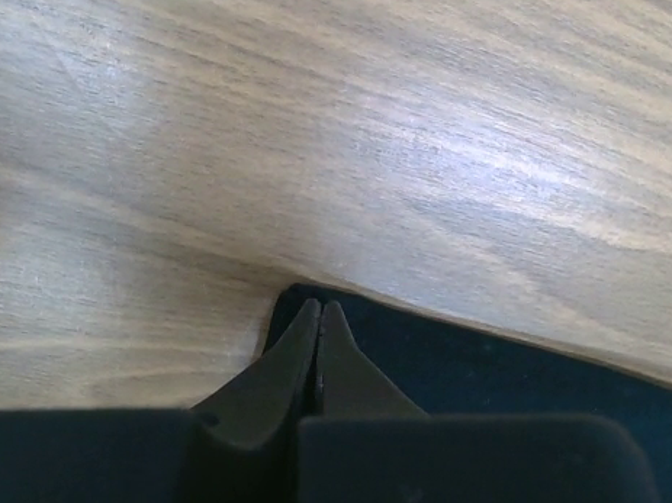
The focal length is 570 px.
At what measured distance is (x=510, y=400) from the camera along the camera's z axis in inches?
7.27

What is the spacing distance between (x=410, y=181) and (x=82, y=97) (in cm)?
8.6

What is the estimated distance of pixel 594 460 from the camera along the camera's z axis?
3.2cm

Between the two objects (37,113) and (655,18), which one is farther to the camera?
(655,18)

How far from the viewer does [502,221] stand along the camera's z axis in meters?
0.167

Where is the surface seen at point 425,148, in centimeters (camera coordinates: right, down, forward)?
(2.5, -2.8, 15.5)

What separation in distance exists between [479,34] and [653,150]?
6.8 centimetres

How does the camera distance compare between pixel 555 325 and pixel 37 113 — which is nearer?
pixel 37 113

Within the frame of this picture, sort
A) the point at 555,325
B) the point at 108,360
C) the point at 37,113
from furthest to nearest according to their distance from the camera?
the point at 555,325 → the point at 108,360 → the point at 37,113

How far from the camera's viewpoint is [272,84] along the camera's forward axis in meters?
0.142

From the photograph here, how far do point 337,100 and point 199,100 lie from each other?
0.114ft

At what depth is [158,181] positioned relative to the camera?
144 mm

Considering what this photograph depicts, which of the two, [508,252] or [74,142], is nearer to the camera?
[74,142]

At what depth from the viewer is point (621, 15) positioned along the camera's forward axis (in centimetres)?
15.5

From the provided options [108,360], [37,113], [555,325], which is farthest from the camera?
[555,325]

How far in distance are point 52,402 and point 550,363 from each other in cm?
15.1

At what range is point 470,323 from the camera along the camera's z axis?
0.176m

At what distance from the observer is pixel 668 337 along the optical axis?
19.4cm

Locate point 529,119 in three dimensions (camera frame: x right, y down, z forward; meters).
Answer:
(0.055, -0.037, 0.159)

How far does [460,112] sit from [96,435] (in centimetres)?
13.9

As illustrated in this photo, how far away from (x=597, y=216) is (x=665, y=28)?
2.24 inches

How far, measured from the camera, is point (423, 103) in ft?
0.497

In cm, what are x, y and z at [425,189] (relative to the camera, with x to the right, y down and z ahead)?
(2.5, -1.8, 15.9)
